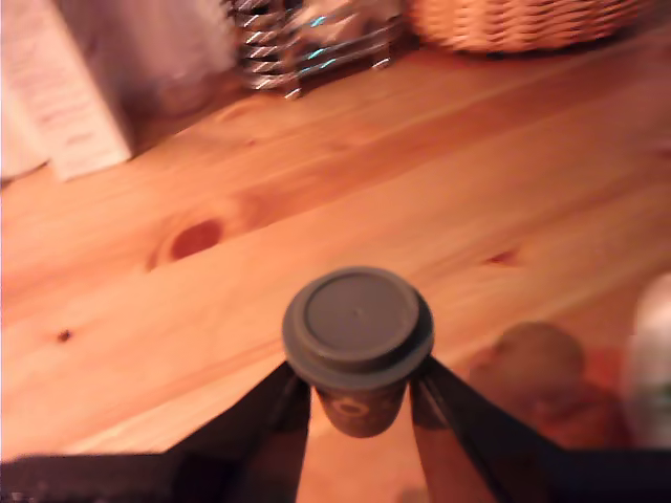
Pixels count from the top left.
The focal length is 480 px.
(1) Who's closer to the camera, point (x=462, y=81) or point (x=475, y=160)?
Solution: Going with point (x=475, y=160).
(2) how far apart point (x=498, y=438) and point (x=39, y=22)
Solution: approx 0.346m
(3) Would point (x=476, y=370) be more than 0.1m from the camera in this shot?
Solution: Yes
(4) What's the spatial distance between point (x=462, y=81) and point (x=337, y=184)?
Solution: 0.157m or so.
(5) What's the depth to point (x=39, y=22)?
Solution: 0.294m, roughly.
